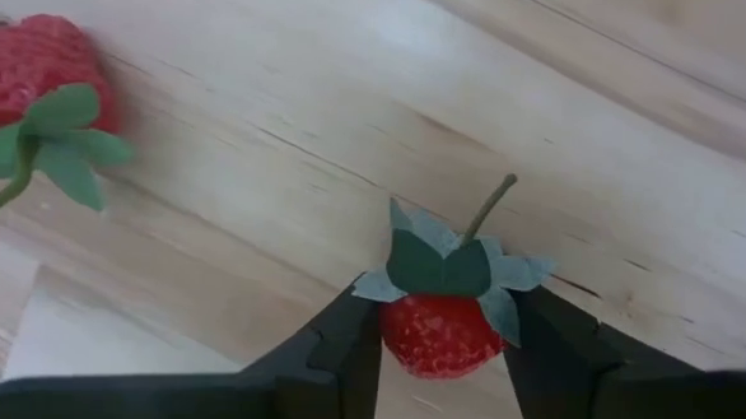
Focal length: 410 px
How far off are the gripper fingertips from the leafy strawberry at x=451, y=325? about 2.0 centimeters
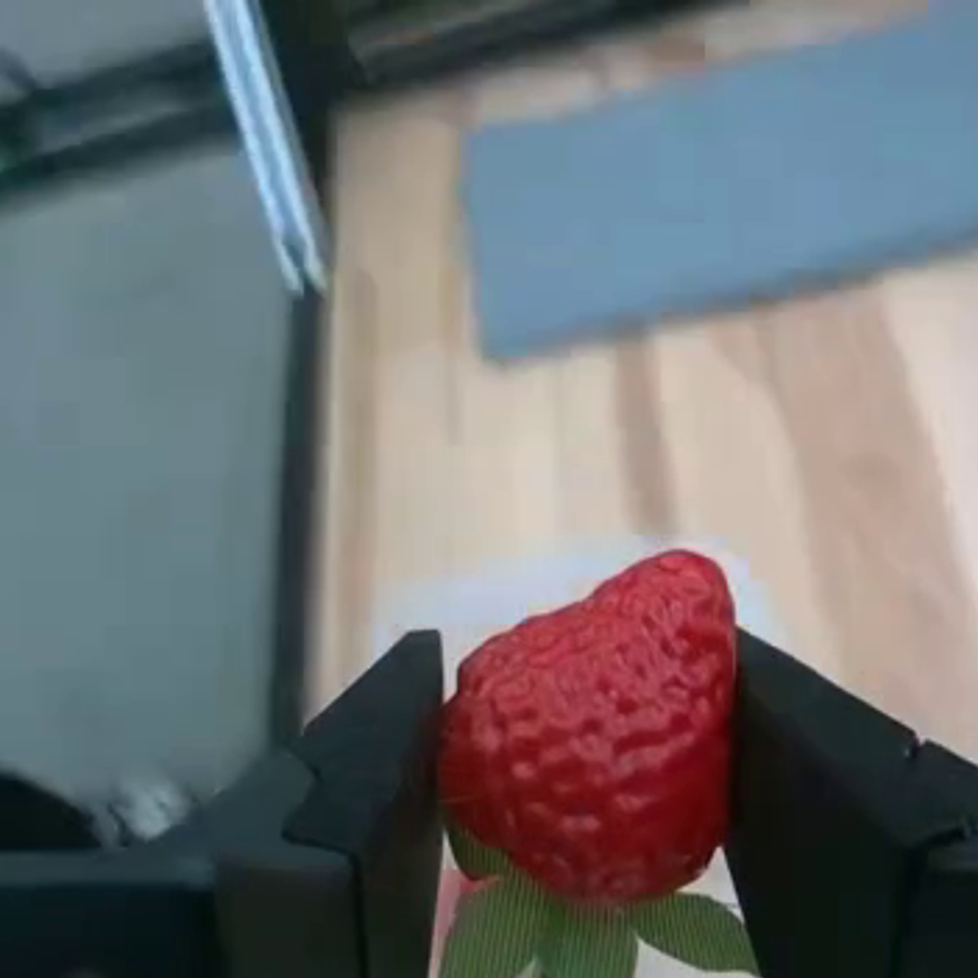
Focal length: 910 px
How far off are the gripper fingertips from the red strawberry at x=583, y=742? about 2.5 centimeters
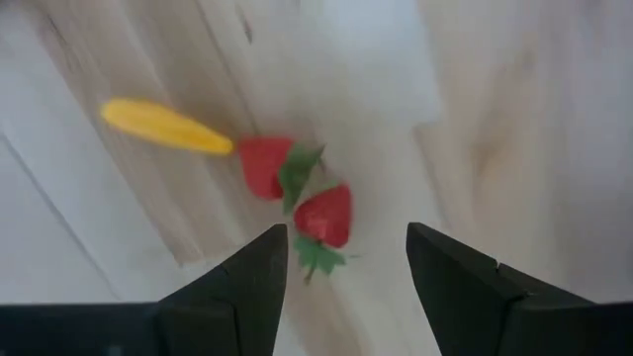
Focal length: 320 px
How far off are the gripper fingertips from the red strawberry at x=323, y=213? about 4.8 centimeters
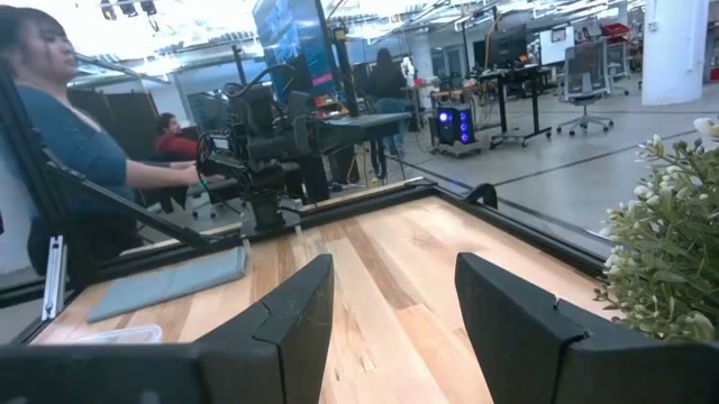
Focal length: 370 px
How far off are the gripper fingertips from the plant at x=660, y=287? about 13.4 centimeters
